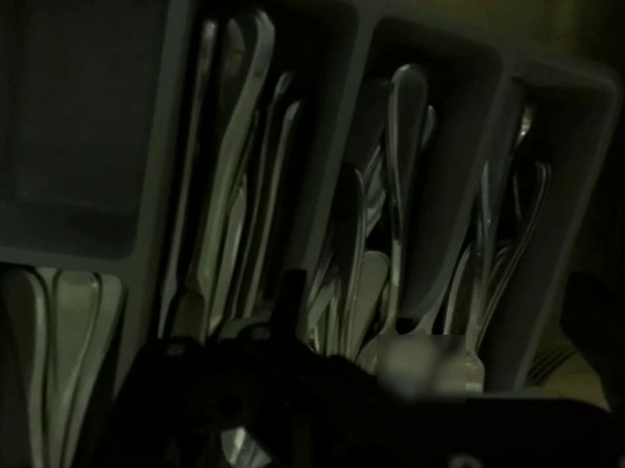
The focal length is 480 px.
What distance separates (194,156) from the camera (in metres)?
0.195

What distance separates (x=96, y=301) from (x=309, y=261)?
0.095 metres

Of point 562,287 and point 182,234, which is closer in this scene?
point 182,234

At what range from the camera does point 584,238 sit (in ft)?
0.833

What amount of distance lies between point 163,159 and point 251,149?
0.040 meters

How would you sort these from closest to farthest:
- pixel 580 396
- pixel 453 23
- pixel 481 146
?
pixel 453 23, pixel 481 146, pixel 580 396

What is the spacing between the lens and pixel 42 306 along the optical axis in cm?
21.2

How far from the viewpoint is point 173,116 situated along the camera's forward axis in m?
0.178

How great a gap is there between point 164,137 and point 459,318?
164 millimetres

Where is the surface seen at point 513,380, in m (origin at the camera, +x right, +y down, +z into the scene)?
(0.103, 0.075, 0.238)

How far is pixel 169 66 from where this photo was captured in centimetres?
16.9

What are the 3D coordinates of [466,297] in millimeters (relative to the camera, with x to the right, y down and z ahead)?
(78, 33, 239)

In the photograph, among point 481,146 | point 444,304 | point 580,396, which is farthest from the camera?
point 580,396

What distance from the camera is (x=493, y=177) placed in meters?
0.225

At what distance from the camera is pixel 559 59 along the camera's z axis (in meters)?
0.191

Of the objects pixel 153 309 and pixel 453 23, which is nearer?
pixel 453 23

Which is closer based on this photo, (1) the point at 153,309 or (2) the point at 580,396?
(1) the point at 153,309

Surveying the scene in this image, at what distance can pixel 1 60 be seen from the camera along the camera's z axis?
183 millimetres

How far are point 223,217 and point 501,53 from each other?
0.131 metres

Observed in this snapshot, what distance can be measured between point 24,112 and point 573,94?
0.236 meters

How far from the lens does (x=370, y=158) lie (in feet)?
0.726

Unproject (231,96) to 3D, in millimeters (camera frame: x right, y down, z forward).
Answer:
(-31, -54, 190)

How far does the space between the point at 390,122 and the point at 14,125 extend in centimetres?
15.4
